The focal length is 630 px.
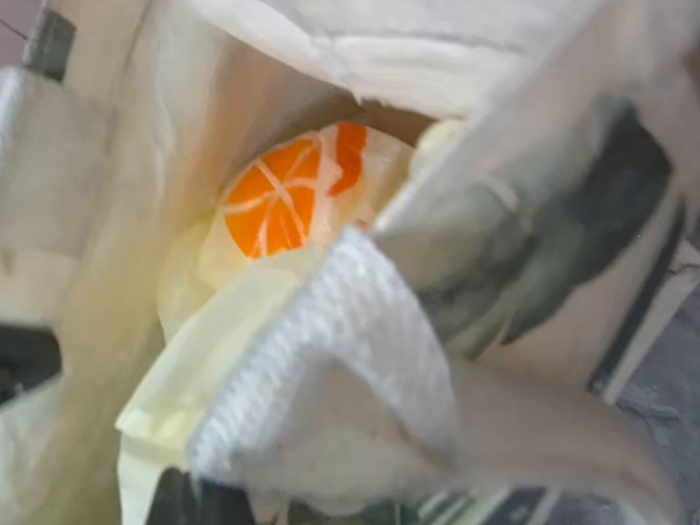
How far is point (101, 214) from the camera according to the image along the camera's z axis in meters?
0.16

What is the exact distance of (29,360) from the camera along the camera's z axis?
0.471 feet

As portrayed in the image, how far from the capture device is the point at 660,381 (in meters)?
0.32

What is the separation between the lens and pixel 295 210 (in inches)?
7.09

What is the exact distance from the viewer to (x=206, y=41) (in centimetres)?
16.1

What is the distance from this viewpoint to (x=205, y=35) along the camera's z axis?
0.16 m

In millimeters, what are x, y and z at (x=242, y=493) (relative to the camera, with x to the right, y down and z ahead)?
(-15, 28, 89)

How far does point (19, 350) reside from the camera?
142 millimetres

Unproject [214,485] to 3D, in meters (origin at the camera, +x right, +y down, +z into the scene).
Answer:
(-0.019, 0.028, 0.089)

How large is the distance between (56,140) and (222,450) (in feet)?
0.31

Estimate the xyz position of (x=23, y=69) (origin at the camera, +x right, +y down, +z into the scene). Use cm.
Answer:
(-7.8, -4.3, 13.4)

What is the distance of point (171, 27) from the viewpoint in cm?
15.7

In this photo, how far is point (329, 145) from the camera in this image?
0.604 feet
